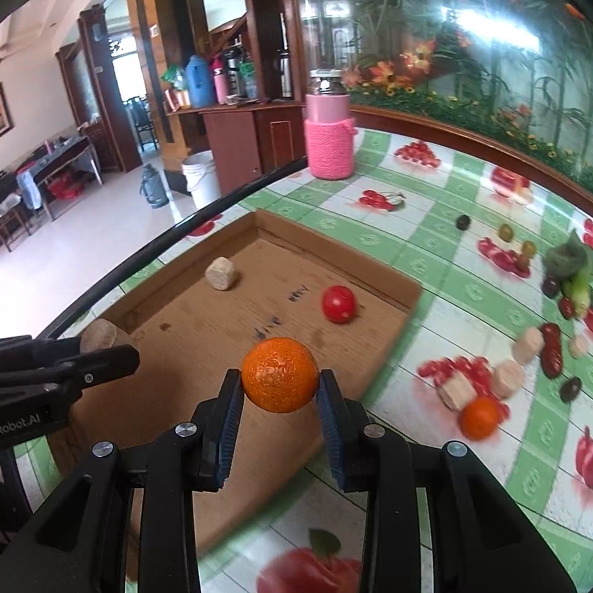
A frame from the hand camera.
Against the red tomato at <338, 299>, is the orange at <279, 373> farther from or nearer to the camera? Reply farther or closer. Answer: closer
Is the red tomato at <338, 299> wider than 1 cm in width? Answer: yes
Estimate the width of the orange at <279, 373>: is it below 1 cm? Answer: no
